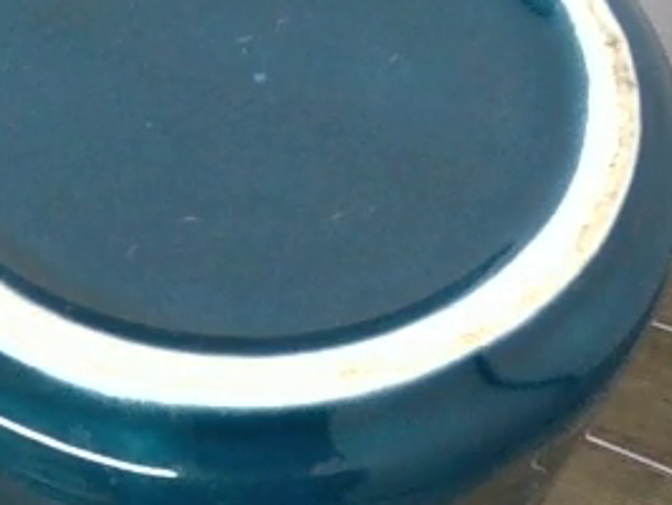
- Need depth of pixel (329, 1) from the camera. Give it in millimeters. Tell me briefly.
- The depth of pixel (329, 1) is 96 millimeters.
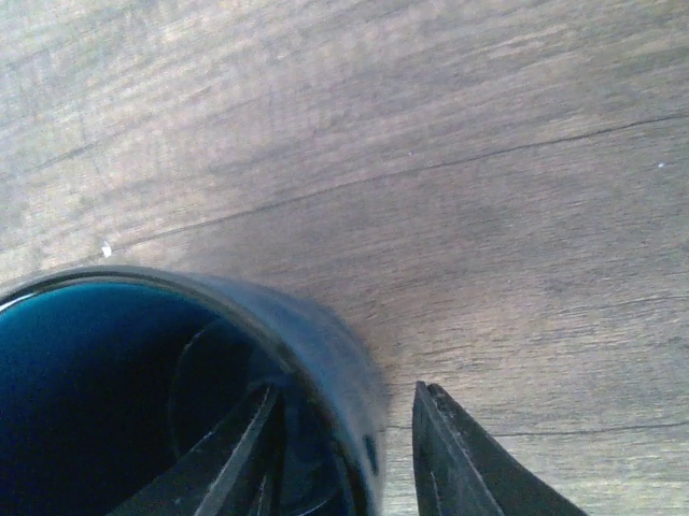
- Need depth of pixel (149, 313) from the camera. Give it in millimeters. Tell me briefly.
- The depth of pixel (149, 313) is 120 millimeters.
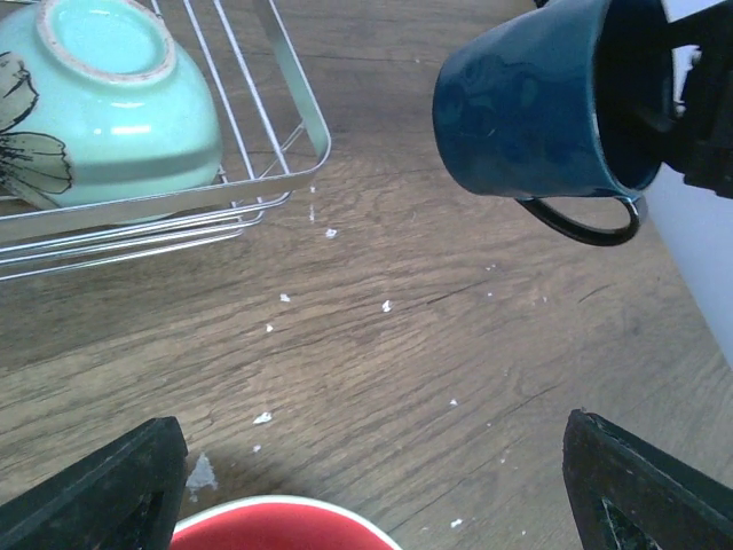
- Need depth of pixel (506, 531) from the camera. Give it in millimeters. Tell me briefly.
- The depth of pixel (506, 531) is 311 millimeters.
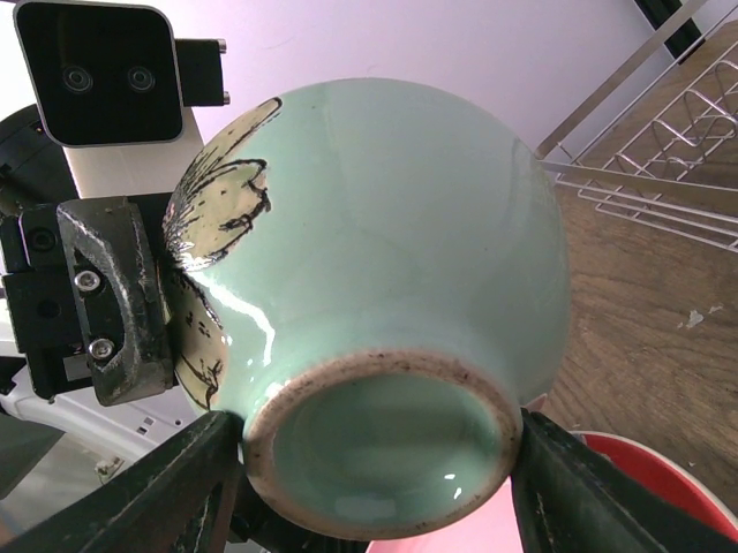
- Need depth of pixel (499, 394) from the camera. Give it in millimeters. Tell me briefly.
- The depth of pixel (499, 394) is 79 millimeters.
